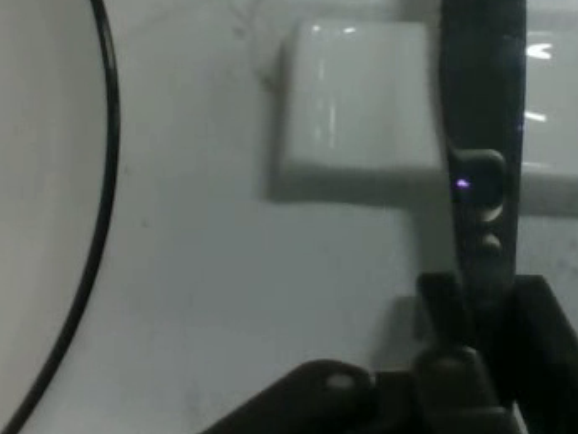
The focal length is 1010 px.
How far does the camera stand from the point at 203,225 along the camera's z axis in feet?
0.680

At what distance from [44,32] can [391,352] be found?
95 mm

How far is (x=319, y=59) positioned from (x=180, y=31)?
0.107ft

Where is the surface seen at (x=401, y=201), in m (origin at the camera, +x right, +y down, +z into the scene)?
(0.023, -0.003, 0.207)

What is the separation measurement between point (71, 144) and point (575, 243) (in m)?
0.104

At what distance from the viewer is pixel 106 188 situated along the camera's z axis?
7.65 inches

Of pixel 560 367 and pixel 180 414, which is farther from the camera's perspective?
pixel 180 414

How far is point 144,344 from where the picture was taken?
0.205m

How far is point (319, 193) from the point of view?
20.7 cm

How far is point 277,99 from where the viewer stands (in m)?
0.209

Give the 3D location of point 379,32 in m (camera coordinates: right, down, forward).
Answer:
(0.018, -0.037, 0.199)

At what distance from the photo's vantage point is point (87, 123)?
203mm

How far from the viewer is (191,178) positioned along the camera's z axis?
0.208 metres

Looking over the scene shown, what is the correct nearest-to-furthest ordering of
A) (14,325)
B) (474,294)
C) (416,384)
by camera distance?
(416,384), (474,294), (14,325)

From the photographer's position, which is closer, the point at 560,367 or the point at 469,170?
the point at 560,367

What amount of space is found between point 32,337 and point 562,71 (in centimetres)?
11.5

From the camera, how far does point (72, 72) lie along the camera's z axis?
0.669ft
